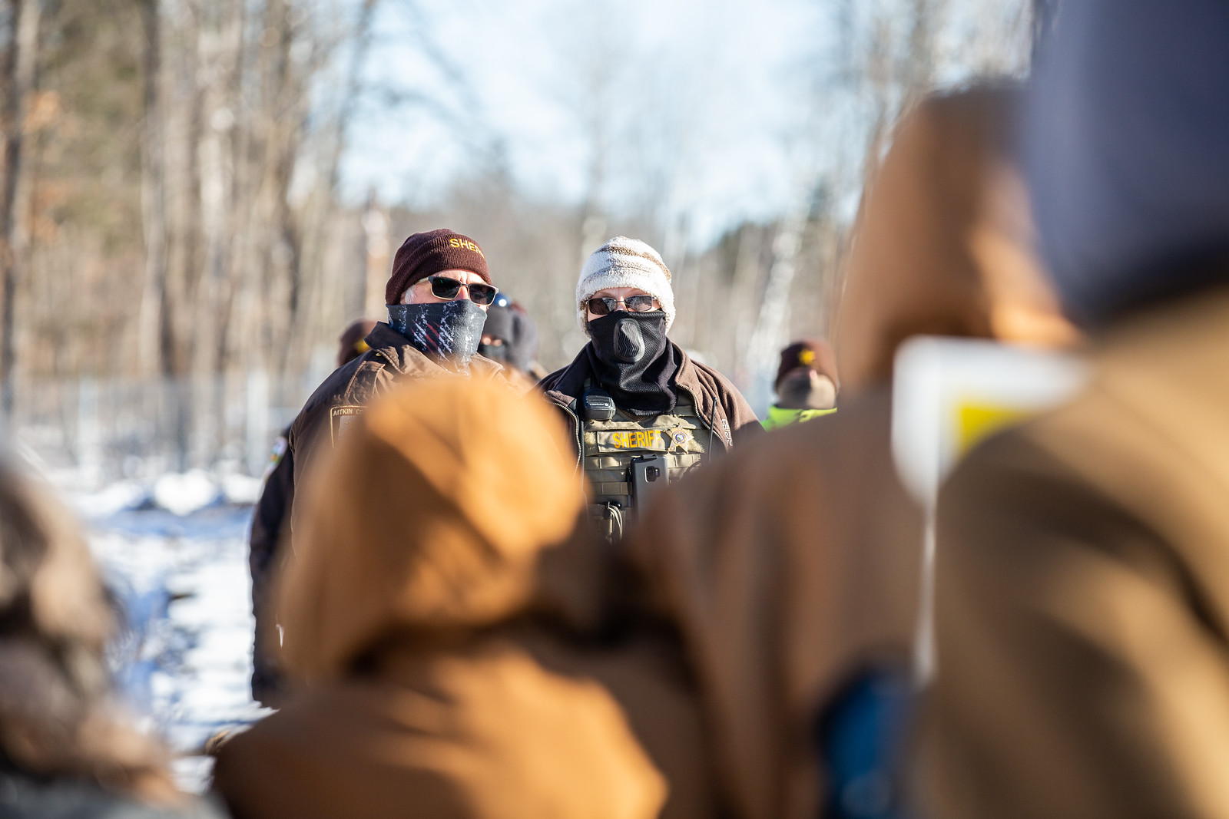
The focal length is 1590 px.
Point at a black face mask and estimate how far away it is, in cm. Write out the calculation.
Pixel: (634, 361)
Edge pixels: (612, 313), (659, 414)
Size in pixels = sqrt((659 - 612)^2 + (414 - 313)^2) = 111 px
Real size ≈ 26.3 cm
Distance = focal length * real size / size in pixels = 1590 * 26.3 / 111 = 376.7 cm
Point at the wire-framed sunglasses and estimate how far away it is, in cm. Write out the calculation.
Pixel: (614, 302)
Edge pixels: (587, 306), (653, 303)
Size in pixels = sqrt((653 - 587)^2 + (306 - 303)^2) = 66 px
Real size ≈ 15.6 cm
Distance = focal length * real size / size in pixels = 1590 * 15.6 / 66 = 375.8 cm
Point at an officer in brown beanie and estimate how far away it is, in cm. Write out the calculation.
Pixel: (407, 339)
Edge pixels: (292, 530), (481, 248)
Size in pixels = sqrt((481 - 292)^2 + (530 - 248)^2) = 339 px
Real size ≈ 78.2 cm
Distance = focal length * real size / size in pixels = 1590 * 78.2 / 339 = 366.8 cm
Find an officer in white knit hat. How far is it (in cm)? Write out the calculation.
Pixel: (639, 386)
Edge pixels: (617, 236), (651, 493)
Size in pixels = sqrt((651 - 617)^2 + (493 - 236)^2) = 259 px
Real size ≈ 61.4 cm
Distance = focal length * real size / size in pixels = 1590 * 61.4 / 259 = 376.9 cm
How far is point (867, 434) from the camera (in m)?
1.86
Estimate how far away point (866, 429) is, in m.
1.87
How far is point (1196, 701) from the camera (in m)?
1.70
